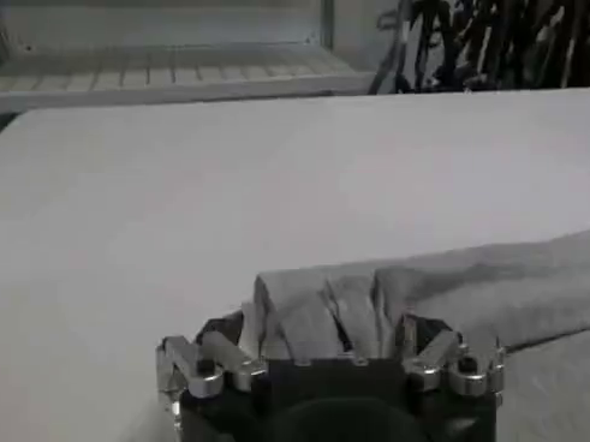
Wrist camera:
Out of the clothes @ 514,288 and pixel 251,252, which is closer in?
clothes @ 514,288

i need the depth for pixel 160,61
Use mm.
1054

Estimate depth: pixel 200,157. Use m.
0.451

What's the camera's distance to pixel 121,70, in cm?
98.3

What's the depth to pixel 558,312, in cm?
24.2

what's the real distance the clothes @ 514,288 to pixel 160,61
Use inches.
41.3

